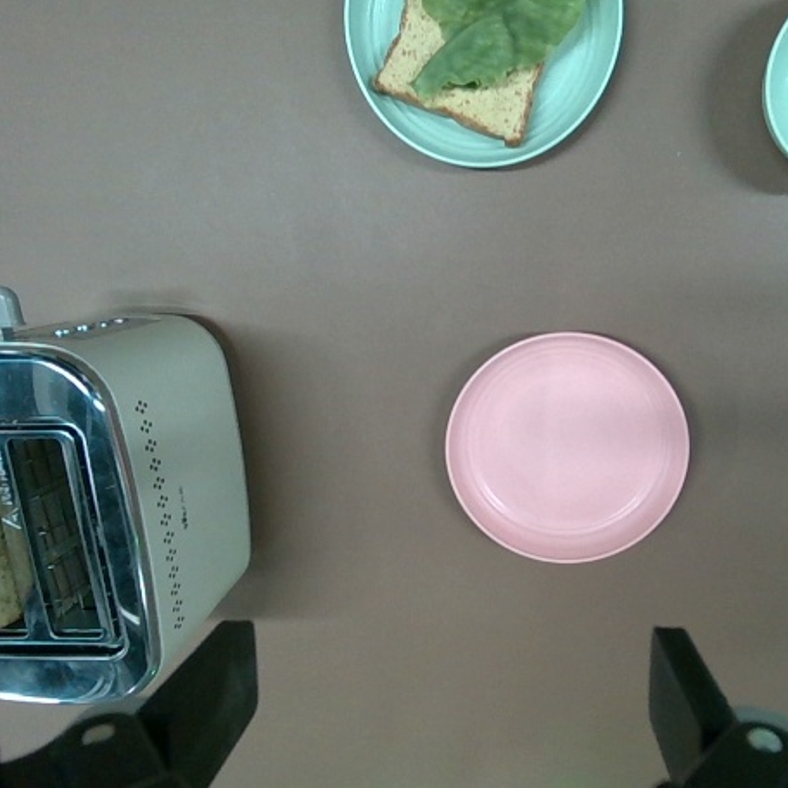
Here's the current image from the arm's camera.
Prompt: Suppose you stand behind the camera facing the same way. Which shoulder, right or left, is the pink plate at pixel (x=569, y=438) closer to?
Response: right

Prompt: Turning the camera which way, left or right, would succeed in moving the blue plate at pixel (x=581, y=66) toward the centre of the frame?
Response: right

